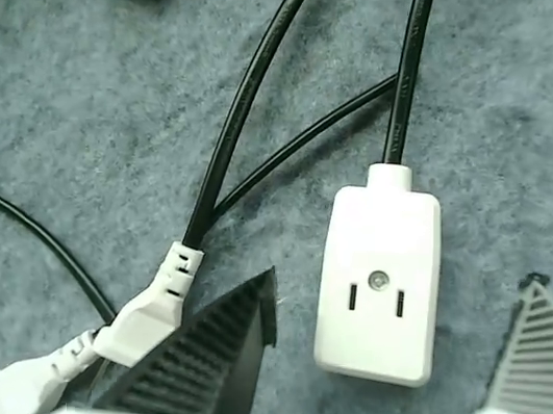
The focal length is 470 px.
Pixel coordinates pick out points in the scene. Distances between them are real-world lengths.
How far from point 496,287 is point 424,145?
0.046m

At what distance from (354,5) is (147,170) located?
0.086 metres

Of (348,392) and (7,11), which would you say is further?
(7,11)

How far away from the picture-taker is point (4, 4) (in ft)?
0.603

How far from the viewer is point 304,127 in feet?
0.488

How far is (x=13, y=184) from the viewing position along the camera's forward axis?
17.0 cm

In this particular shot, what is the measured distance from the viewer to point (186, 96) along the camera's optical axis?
160 mm

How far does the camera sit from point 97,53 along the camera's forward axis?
6.72 inches

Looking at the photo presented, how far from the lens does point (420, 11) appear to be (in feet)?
0.440

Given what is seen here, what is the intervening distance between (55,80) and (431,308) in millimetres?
149

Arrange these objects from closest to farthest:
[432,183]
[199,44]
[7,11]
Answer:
[432,183]
[199,44]
[7,11]

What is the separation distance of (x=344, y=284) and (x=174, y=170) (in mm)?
72

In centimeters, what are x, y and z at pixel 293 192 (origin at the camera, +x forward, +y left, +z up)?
(14.6, -0.5, 0.4)

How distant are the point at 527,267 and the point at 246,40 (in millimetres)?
112

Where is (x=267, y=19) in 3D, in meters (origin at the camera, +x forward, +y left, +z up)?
(0.157, 0.003, 0.062)

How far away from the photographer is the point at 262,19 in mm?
158

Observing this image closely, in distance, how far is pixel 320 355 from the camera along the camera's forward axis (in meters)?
0.115

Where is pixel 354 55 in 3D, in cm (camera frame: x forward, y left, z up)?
(14.9, -2.5, 4.8)

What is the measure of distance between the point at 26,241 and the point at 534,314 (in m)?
0.157

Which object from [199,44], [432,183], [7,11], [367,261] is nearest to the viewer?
[367,261]

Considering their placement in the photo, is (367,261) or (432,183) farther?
(432,183)

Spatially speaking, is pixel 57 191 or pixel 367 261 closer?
pixel 367 261

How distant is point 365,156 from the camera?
0.143m
